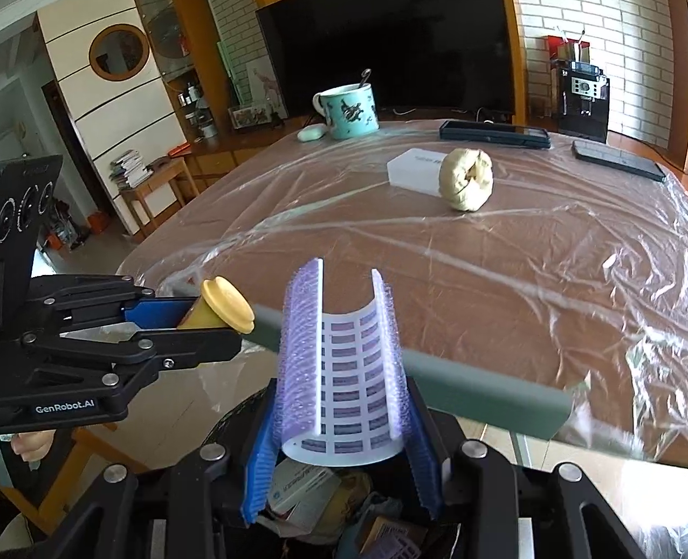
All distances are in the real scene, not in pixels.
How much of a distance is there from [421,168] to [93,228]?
4122mm

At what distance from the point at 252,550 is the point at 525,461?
0.70 meters

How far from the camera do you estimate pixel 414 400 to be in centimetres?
9.5

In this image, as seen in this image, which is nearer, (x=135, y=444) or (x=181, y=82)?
(x=135, y=444)

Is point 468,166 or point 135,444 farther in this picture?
point 135,444

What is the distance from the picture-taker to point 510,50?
0.98 m

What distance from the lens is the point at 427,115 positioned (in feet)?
4.70

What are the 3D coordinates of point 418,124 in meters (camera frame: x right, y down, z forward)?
(0.122, -0.259, 0.501)

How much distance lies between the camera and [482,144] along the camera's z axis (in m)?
0.40

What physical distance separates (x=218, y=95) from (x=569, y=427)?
2736mm

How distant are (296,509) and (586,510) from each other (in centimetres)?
32.0

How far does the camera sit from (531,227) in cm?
25.0

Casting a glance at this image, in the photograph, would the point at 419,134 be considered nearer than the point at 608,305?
No

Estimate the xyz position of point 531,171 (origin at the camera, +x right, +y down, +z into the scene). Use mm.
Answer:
(215, -130, 326)

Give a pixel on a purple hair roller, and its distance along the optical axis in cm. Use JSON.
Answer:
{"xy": [341, 357], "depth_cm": 10.2}

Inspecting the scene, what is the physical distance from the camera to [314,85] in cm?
155.1

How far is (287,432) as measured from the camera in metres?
0.09

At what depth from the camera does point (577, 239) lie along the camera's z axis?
9.00 inches
